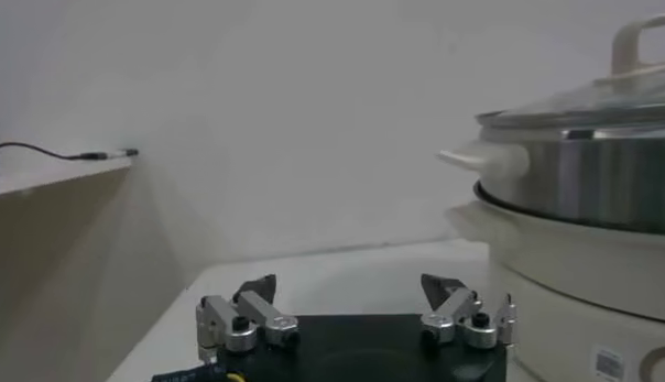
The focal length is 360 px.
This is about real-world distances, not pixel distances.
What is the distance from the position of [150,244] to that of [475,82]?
0.622 meters

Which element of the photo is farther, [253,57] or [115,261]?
[115,261]

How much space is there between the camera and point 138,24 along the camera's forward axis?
1.889 feet

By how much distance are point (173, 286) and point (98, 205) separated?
0.192 m

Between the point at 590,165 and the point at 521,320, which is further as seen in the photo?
the point at 521,320

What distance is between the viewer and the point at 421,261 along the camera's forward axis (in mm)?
560

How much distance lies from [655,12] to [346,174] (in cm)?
54.9

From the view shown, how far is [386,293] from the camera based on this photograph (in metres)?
0.473

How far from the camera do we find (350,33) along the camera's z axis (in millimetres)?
580

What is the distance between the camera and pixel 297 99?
0.597 metres

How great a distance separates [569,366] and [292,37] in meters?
0.546

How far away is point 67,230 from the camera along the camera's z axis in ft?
2.063

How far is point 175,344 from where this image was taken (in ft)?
1.344

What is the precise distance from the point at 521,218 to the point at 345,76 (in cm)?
39.9

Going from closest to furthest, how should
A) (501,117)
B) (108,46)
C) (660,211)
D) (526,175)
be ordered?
(660,211) → (526,175) → (501,117) → (108,46)

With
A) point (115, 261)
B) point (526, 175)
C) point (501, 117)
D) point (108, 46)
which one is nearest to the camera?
point (526, 175)

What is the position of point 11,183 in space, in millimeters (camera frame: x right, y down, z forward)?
(-338, -8, 376)

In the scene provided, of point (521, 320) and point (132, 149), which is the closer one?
point (521, 320)

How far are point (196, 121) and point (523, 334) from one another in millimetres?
544

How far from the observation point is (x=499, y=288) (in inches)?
12.93

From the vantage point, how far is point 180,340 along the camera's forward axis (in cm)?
41.6

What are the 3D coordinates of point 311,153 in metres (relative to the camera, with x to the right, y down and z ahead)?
(-0.036, -0.063, 0.613)

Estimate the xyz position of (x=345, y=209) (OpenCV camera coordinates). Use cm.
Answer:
(2.2, 3.3, 63.0)
